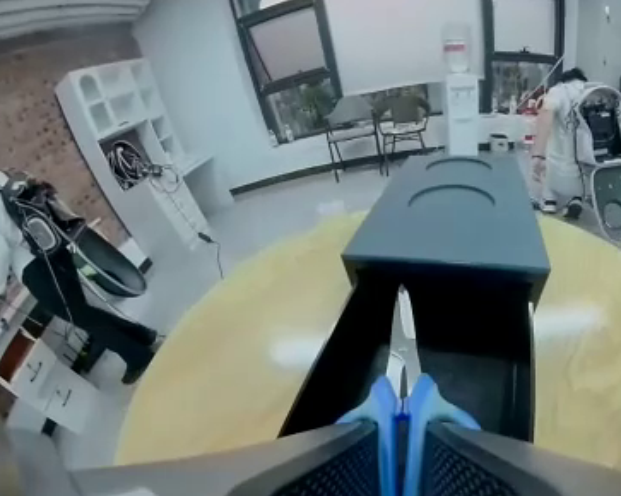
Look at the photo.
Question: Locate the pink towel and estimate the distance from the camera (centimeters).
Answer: I can't see the pink towel here.

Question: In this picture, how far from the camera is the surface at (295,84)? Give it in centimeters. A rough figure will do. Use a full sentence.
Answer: The camera is separated from the surface at (295,84) by 283 centimeters.

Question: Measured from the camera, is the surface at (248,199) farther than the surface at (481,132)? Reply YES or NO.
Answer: YES

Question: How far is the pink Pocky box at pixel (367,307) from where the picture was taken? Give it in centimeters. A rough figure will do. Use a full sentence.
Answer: I don't see the pink Pocky box anywhere in the frame.

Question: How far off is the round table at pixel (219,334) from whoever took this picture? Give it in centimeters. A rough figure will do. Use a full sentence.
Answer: As far as I can tell, the round table at pixel (219,334) is 28 centimeters from the camera.

